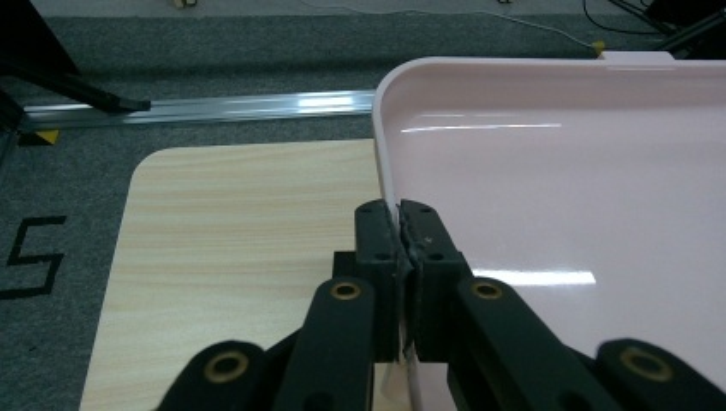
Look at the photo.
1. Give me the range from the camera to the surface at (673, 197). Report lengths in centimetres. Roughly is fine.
18 centimetres
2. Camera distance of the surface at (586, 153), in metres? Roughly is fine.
0.18 metres
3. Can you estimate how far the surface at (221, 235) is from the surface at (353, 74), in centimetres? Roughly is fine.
104 centimetres
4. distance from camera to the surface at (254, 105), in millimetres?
1066 millimetres
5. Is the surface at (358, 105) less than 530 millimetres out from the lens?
no
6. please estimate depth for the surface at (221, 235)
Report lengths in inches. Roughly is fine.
9 inches
